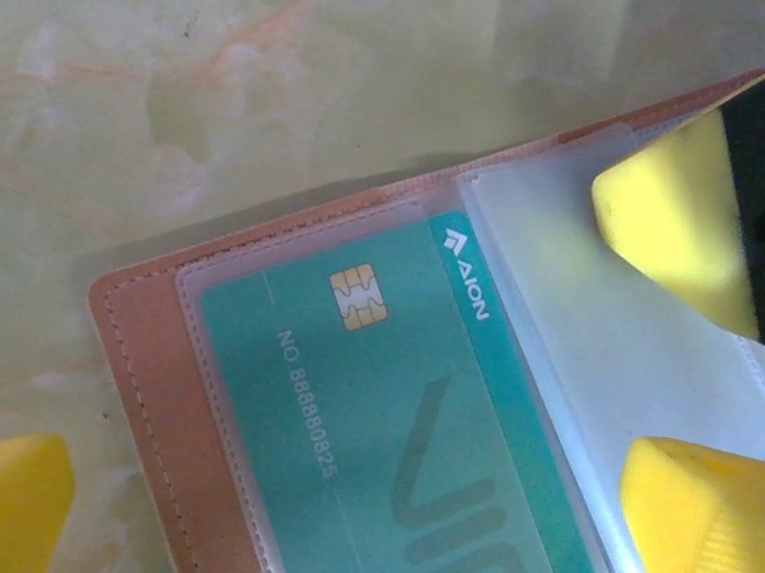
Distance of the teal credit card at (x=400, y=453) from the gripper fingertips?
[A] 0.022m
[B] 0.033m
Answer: A
